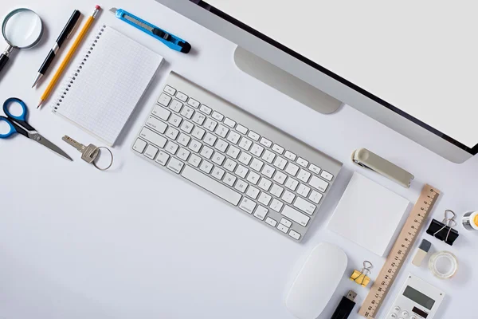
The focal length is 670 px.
### Give the depth of the blue utility knife relative to the camera. No need to be exact. Spell it out.
Thirty-eight inches

### Give the depth of the yellow pencil relative to the camera. No need to be exact. Spell it out.
Thirty-nine inches

### Give the depth of the monitor silver stand relative to the camera. No need to be exact. Spell it out.
Thirty-nine inches

### Give the depth of the black pen relative to the camera. No need to be exact. Spell it out.
Thirty-nine inches

### Give the depth of the spiral notebook relative to the camera. No need to be exact. Spell it out.
Thirty-nine inches

